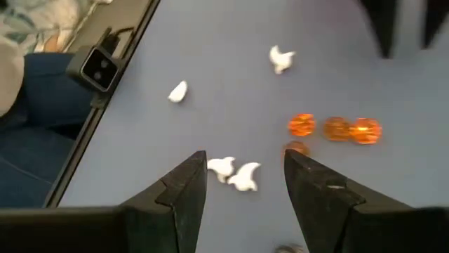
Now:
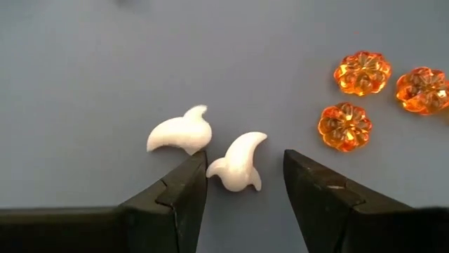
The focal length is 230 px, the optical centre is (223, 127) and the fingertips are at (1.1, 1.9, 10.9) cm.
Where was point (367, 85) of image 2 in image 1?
[307, 129]
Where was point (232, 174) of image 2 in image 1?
[241, 182]
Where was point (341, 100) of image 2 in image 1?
[295, 139]
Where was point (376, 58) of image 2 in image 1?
[308, 116]
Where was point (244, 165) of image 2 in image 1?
[248, 179]
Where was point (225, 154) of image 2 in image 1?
[238, 173]
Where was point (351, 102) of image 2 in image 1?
[298, 140]
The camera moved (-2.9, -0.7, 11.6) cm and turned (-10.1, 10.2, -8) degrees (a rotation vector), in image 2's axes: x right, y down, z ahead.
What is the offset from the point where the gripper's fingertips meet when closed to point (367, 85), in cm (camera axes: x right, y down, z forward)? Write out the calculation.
Same point in image 1: (307, 129)
Lens distortion: small
Corrected for the turn = (307, 129) rotated by (10.1, -10.2, 8) degrees = (265, 98)
Parallax in x = 265 − 367 = -102 px
Pixels from centre = 265 − 223 = 42 px
Depth = (focal length × move right − pixels from centre × move ahead) ÷ parallax = (230 × (-2.9) − 42 × 11.6) ÷ (-102) = (-667 − 487.2) ÷ (-102) = -1154.2 ÷ (-102) = 11.3 cm
Right of the camera = (x − centre x) × depth ÷ focal length = (367 − 223) × 11.3 ÷ 230 = 7.1 cm
Down from the camera = (y − centre y) × depth ÷ focal length = (85 − 127) × 11.3 ÷ 230 = -2.1 cm
Offset = (right, down, depth) − fingertips = (7.1, -2.1, 11.3) − (1.1, 1.9, 10.9) = (6.0, -4.0, 0.4) cm
Between the fingers? no
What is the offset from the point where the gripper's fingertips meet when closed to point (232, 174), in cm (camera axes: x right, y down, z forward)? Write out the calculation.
Same point in image 1: (241, 182)
Lens distortion: small
Corrected for the turn = (241, 182) rotated by (10.1, -10.2, 8) degrees = (195, 140)
Parallax in x = 195 − 232 = -37 px
Pixels from centre = 195 − 223 = -28 px
Depth = (focal length × move right − pixels from centre × move ahead) ÷ parallax = (230 × (-2.9) − (-28) × 11.6) ÷ (-37) = (-667 − (-324.8)) ÷ (-37) = -342.2 ÷ (-37) = 9.2 cm
Right of the camera = (x − centre x) × depth ÷ focal length = (232 − 223) × 9.2 ÷ 230 = 0.4 cm
Down from the camera = (y − centre y) × depth ÷ focal length = (174 − 127) × 9.2 ÷ 230 = 1.9 cm
Offset = (right, down, depth) − fingertips = (0.4, 1.9, 9.2) − (1.1, 1.9, 10.9) = (-0.7, 0.0, -1.7) cm
Between the fingers? yes
